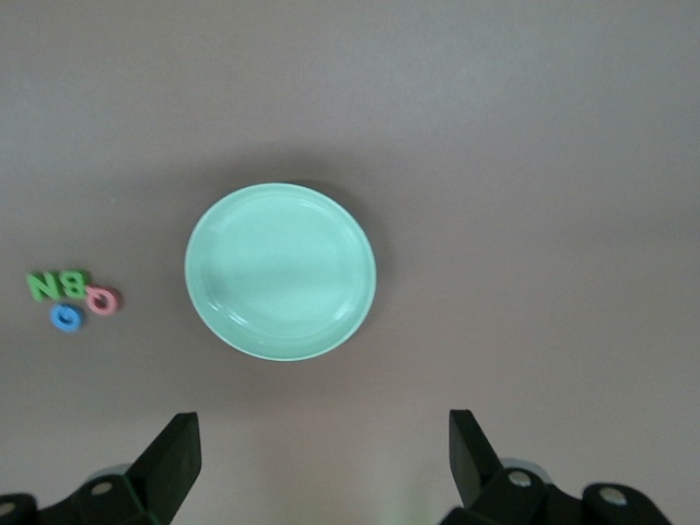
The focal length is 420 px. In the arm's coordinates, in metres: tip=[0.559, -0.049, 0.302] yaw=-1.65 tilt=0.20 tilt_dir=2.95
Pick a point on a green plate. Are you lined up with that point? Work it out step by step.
Green plate: pixel (281, 271)
Going straight down, the gripper lands at: (345, 234)
Offset right in the picture ~ -0.070 m
Offset up in the picture ~ -0.042 m
Picture right, in the arm's axes = (cos(yaw), sin(yaw)) = (cos(-1.65), sin(-1.65)) = (-0.079, -0.997)
Picture up, in the arm's axes = (-sin(yaw), cos(yaw)) = (0.997, -0.079)
Move = offset right * picture right + offset up * picture up = -0.070 * (-0.079, -0.997) + (-0.042) * (0.997, -0.079) = (-0.036, 0.073) m
Goal = tip + move = (0.559, -0.049) + (-0.036, 0.073) = (0.523, 0.024) m
Distance to move = sqrt((-0.036)**2 + 0.073**2) = 0.081 m
Lined up (within 0.02 m)? 0.081 >= 0.02, so no
